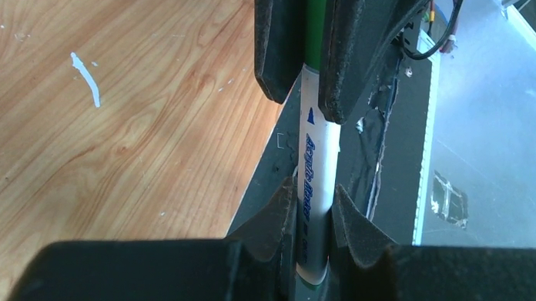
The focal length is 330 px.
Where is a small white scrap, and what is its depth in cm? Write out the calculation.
Pixel: (78, 63)
Edges: (71, 52), (100, 104)
Size in pixels = √((100 - 71)² + (104 - 52)²) = 60 px
True size ≈ 3.3 cm
Depth = focal length × true size / size in pixels = 330 × 3.3 / 60 = 18.1 cm
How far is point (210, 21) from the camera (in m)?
0.24
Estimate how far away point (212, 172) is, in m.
0.21
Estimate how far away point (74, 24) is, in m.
0.19
